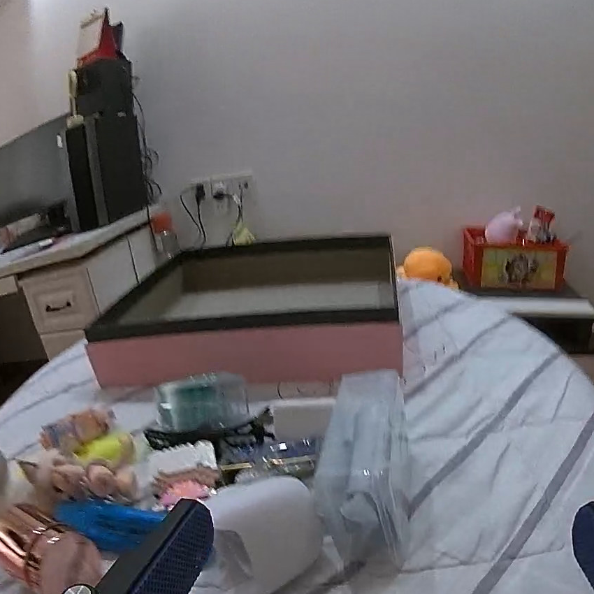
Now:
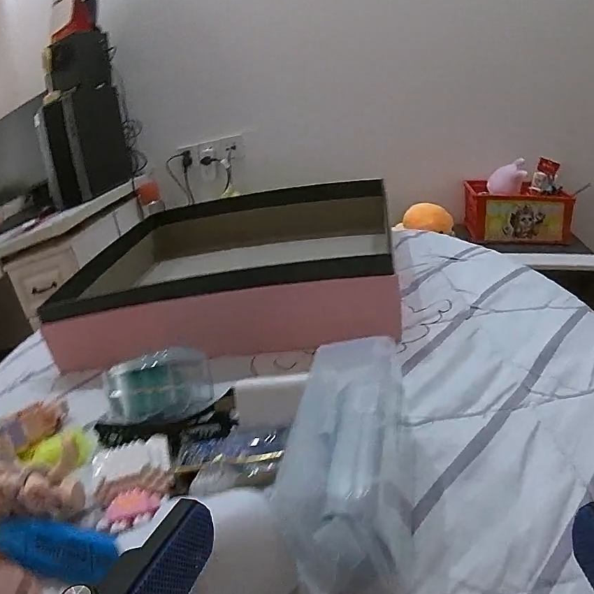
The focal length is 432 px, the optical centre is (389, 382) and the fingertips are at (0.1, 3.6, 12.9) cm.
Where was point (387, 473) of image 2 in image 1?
[393, 472]
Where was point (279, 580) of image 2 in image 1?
[311, 545]
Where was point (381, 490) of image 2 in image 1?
[390, 480]
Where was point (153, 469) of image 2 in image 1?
[203, 466]
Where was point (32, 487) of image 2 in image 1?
[98, 475]
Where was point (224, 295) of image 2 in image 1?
[251, 331]
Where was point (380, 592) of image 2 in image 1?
[385, 557]
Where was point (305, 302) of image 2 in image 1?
[321, 342]
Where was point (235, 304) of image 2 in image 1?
[259, 340]
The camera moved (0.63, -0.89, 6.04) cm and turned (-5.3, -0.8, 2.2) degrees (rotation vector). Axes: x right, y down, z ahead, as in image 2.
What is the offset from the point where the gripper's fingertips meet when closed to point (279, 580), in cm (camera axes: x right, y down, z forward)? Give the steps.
Same point in image 1: (311, 545)
Lens distortion: noticeable, but triangulation still works here
Without the rotation = (311, 545) rotated by (5.3, 0.8, -2.2) degrees = (325, 503)
Disparity in y = 503 − 580 = -77 px
Pixels from centre = 503 − 382 = 121 px
Depth = (focal length × move down − pixels from centre × move ahead) ÷ disparity = (432 × (-0.89) − 121 × 6.04) ÷ (-77) = (-384.48 − 730.84) ÷ (-77) = -1115.32 ÷ (-77) = 14.5 cm
Right of the camera ≈ -4.1 cm
Down from the camera ≈ 7.4 cm
From the fingertips = (right, down, depth) − fingertips = (-4.1, 7.4, 14.5) − (0.1, 3.6, 12.9) = (-4.2, 3.8, 1.6) cm
Would the fingertips close on that exact spot? no
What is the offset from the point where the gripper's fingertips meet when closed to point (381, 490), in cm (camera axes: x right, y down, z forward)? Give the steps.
Same point in image 1: (390, 480)
Lens distortion: small
Without the rotation = (390, 480) rotated by (5.3, 0.8, -2.2) degrees = (399, 439)
Disparity in y = 439 − 490 = -51 px
Pixels from centre = 439 − 382 = 57 px
Depth = (focal length × move down − pixels from centre × move ahead) ÷ disparity = (432 × (-0.89) − 57 × 6.04) ÷ (-51) = (-384.48 − 344.28) ÷ (-51) = -728.76 ÷ (-51) = 14.3 cm
Right of the camera = (x − centre x) × depth ÷ focal length = (381 − 389) × 14.3 ÷ 432 = -0.3 cm
Down from the camera = (y − centre y) × depth ÷ focal length = (490 − 382) × 14.3 ÷ 432 = 3.6 cm
From the fingertips = (right, down, depth) − fingertips = (-0.3, 3.6, 14.3) − (0.1, 3.6, 12.9) = (-0.4, 0.0, 1.4) cm
Would the fingertips close on that exact spot? maybe
